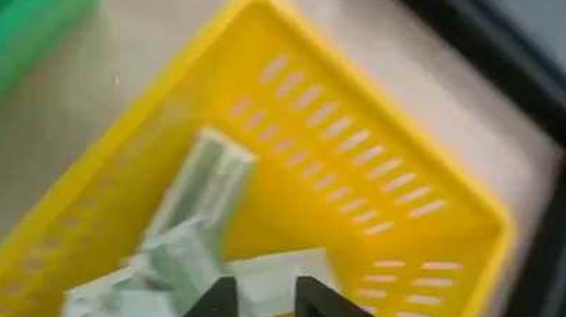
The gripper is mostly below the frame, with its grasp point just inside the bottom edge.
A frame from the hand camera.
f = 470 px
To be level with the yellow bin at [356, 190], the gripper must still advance 69 millimetres.
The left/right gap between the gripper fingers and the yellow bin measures 35 millimetres to the right.
